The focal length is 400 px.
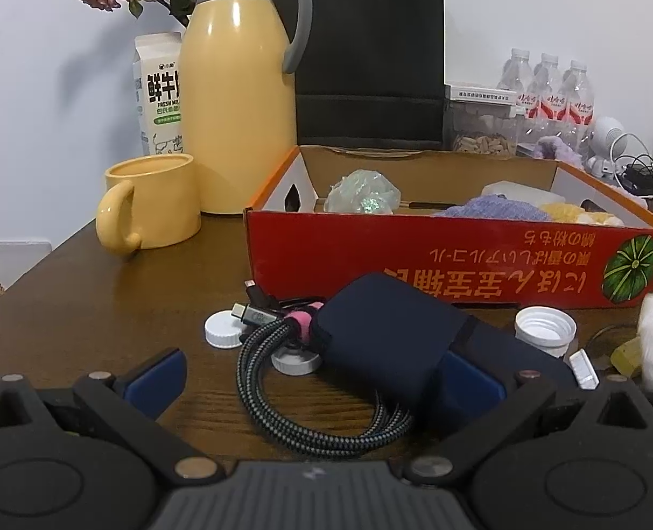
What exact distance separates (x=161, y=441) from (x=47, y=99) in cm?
86.8

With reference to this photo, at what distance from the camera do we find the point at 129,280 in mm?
315

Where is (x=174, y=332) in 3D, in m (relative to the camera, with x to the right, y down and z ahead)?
(-0.101, 0.046, 0.252)

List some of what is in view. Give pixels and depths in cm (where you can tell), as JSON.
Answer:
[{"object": "navy pouch", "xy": [387, 339], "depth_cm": 18.6}, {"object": "braided cable", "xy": [296, 387]}, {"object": "yellow mug", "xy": [148, 204], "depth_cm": 34.7}, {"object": "crinkled plastic wrap", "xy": [363, 199], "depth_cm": 36.3}, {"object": "yellow thermos", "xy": [239, 80], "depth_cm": 38.1}]

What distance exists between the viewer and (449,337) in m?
0.185

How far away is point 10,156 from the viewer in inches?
26.87

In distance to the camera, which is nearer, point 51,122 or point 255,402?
point 255,402

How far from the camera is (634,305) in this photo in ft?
0.843

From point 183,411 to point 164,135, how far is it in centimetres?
42.7

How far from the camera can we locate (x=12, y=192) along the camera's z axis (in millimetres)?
721

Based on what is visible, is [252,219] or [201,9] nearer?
[252,219]

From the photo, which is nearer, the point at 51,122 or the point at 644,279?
the point at 644,279

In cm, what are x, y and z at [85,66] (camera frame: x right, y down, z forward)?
(-46.3, -38.0, 60.5)

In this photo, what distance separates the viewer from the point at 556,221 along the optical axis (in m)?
0.253

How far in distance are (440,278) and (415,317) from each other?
2.75 inches

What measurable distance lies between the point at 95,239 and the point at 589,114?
31.00 inches

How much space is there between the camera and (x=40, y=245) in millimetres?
770

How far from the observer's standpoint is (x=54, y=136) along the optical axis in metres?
0.666
